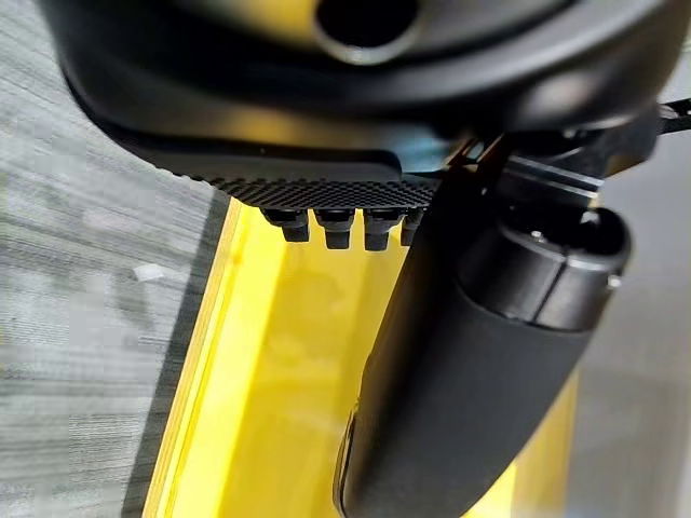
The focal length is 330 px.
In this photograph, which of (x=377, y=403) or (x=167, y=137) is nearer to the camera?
(x=167, y=137)

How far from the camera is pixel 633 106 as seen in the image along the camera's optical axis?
0.05 metres

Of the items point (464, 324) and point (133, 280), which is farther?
point (133, 280)

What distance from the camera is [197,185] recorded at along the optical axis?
2.162 feet

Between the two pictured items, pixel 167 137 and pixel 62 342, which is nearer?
pixel 167 137

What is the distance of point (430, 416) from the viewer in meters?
0.08

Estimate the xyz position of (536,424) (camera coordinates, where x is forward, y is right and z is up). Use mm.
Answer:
(72, 38, -34)

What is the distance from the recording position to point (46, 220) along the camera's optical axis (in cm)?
49.2

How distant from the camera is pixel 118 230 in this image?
1.842 feet

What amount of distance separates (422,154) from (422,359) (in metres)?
0.04

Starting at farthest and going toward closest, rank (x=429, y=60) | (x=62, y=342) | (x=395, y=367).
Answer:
(x=62, y=342)
(x=395, y=367)
(x=429, y=60)

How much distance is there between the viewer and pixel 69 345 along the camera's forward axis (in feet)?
1.69

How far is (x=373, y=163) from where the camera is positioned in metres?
0.07

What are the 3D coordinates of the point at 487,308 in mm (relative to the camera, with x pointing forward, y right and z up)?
(60, 23, -7)

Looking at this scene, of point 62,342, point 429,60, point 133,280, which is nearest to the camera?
point 429,60

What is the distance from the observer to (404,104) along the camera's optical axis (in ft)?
0.17

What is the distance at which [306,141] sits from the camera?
0.06 m

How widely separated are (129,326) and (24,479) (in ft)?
0.85

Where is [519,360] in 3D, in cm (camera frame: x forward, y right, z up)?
(6.4, 3.1, -1.8)

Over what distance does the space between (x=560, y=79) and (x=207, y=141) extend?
5.9 centimetres

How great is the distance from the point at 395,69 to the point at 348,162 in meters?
0.02

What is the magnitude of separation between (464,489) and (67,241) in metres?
0.66

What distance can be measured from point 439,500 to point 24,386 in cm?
65.8
